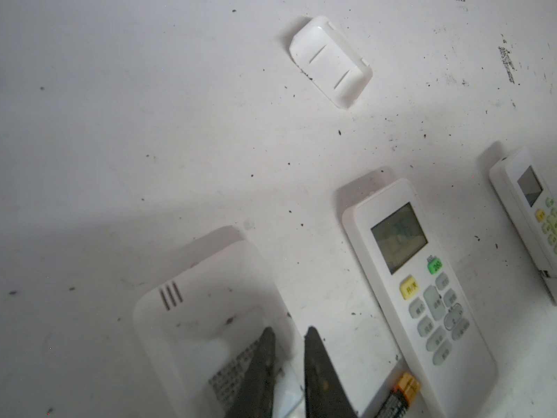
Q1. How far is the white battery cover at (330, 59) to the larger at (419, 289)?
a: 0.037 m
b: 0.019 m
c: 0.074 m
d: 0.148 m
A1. d

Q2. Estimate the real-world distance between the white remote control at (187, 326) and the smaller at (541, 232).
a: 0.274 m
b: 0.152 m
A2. a

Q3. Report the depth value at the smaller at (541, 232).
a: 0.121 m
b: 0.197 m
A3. b

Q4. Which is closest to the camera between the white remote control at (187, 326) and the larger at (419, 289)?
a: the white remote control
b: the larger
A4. a

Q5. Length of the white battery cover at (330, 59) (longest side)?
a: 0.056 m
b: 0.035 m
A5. a

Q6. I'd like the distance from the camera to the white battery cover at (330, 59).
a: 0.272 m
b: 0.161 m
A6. b

